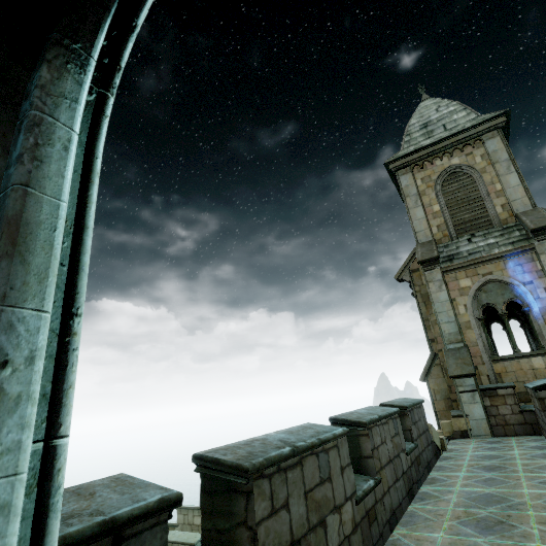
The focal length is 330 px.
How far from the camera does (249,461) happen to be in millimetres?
3031

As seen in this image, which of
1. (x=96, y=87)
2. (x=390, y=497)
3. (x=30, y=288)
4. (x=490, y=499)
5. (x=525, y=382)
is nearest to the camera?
(x=30, y=288)

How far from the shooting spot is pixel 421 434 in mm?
8639

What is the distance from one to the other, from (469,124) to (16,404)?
64.6 feet

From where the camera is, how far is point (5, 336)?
847 mm

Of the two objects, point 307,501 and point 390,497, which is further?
point 390,497

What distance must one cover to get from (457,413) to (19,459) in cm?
1472

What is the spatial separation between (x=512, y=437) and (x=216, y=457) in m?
12.6

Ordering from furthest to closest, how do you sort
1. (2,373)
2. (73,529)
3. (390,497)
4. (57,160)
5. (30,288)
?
(390,497)
(73,529)
(57,160)
(30,288)
(2,373)

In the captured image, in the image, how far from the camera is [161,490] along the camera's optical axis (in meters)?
2.29

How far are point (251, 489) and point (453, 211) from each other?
1600cm

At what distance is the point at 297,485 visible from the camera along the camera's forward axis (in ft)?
11.3

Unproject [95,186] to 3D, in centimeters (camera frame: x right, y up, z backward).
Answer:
(-67, 33, -128)

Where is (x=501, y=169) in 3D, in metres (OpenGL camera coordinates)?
(10.46, 4.75, -14.55)

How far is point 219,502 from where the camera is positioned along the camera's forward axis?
303 cm

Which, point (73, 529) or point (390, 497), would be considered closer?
point (73, 529)

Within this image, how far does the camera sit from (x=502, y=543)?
14.4 ft

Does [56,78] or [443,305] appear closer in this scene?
[56,78]

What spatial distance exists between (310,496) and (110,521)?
239cm

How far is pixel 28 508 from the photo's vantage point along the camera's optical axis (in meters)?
0.88

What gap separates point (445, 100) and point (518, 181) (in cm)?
728

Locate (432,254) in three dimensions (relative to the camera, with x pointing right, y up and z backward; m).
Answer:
(6.94, 0.80, -14.02)

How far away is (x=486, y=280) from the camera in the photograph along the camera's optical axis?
13.2 meters
